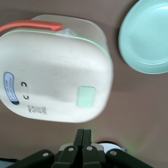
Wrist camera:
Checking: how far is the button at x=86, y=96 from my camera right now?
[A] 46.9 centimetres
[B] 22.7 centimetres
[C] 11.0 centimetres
B
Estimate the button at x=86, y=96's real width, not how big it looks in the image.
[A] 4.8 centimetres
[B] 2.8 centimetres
B
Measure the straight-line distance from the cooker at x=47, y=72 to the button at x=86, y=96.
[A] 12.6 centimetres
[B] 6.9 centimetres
B
